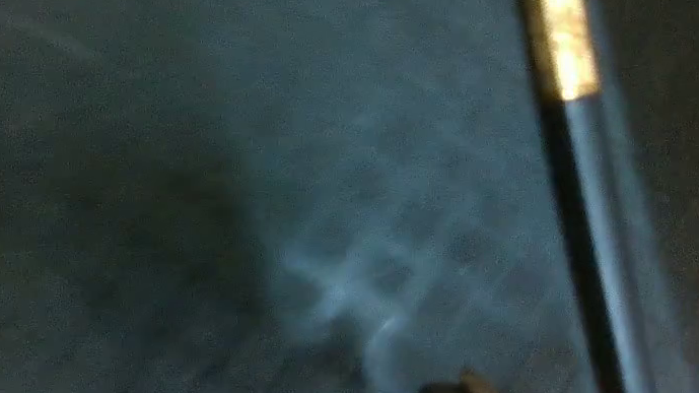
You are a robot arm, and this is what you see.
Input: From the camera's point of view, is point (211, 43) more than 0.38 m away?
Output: no
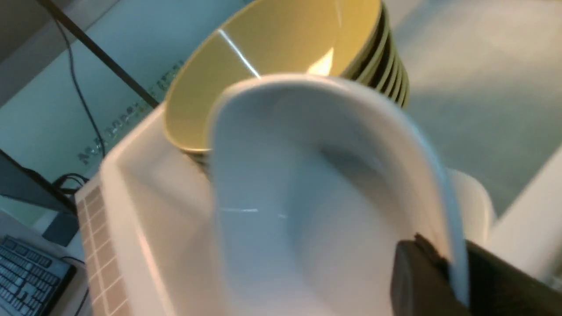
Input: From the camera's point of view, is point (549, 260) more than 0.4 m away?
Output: no
